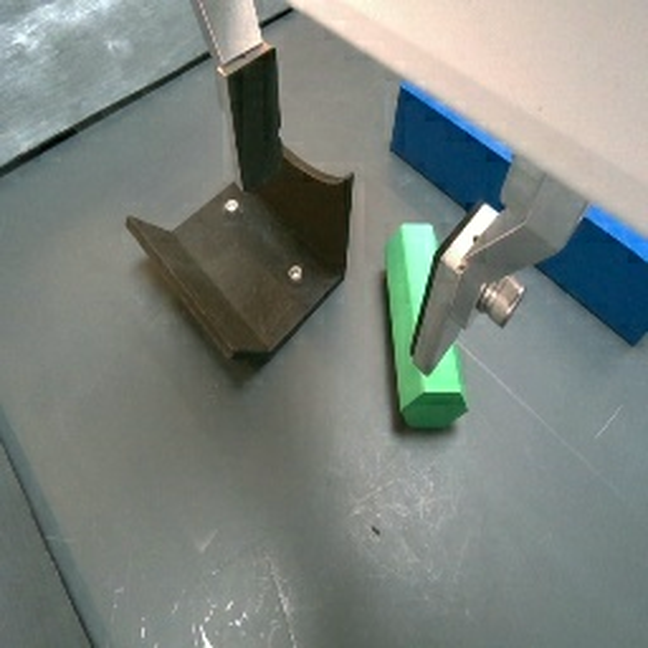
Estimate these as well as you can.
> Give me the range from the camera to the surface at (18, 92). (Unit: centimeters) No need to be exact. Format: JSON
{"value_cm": 35}
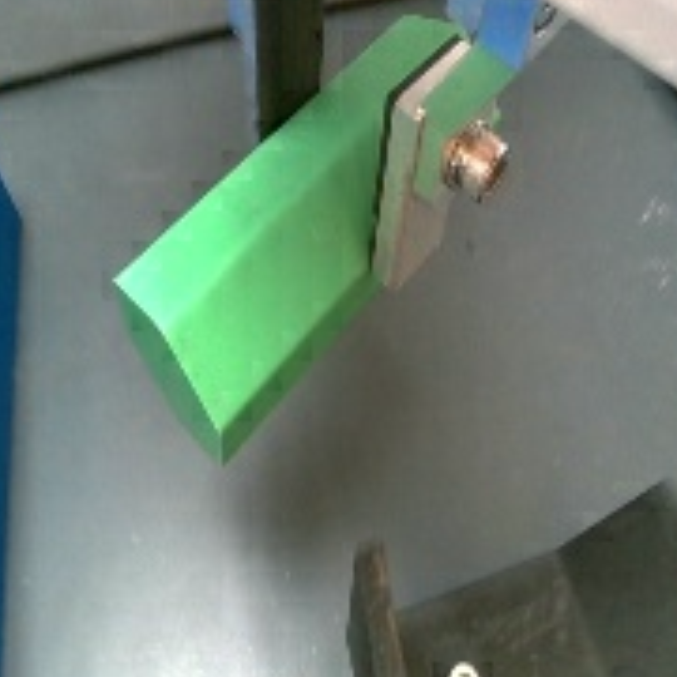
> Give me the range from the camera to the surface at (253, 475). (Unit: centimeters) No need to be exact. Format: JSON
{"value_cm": 23}
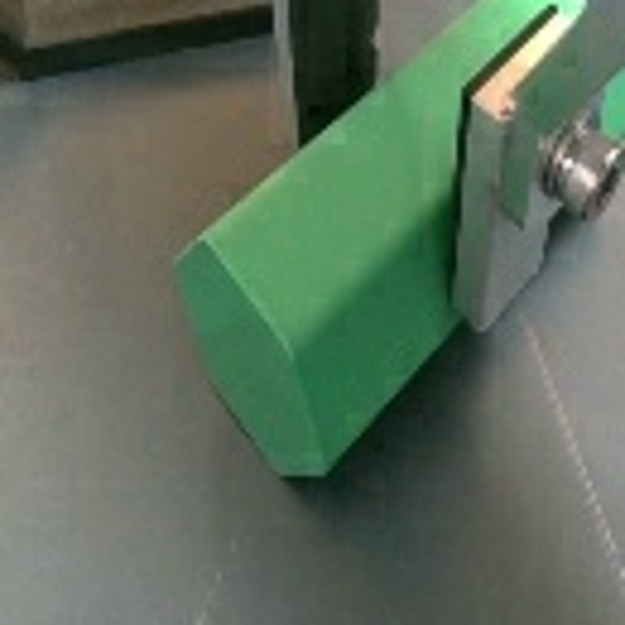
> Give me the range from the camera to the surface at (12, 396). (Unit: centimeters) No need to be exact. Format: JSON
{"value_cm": 15}
